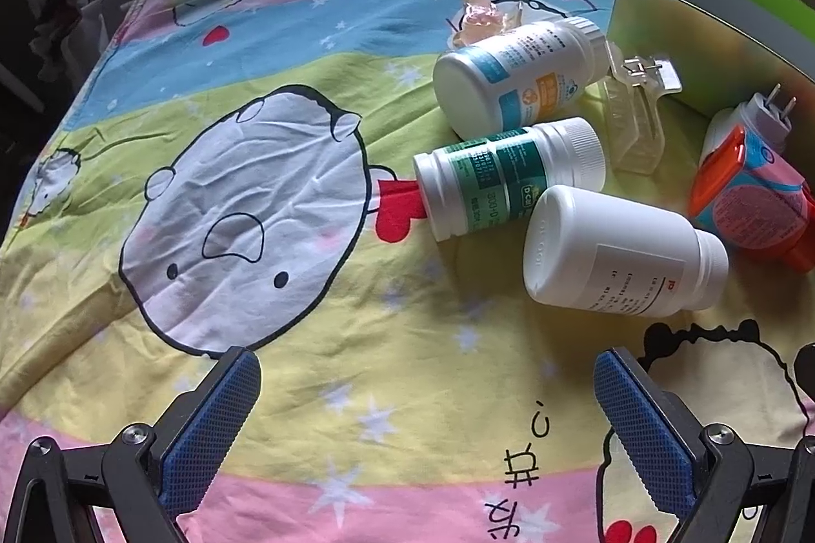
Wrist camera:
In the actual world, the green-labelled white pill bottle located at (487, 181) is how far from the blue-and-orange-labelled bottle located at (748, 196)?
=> 12.7 cm
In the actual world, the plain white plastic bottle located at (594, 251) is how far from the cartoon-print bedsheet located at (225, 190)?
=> 18.2 cm
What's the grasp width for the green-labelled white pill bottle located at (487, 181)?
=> 3.6 cm
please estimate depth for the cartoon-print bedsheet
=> 19.5 cm
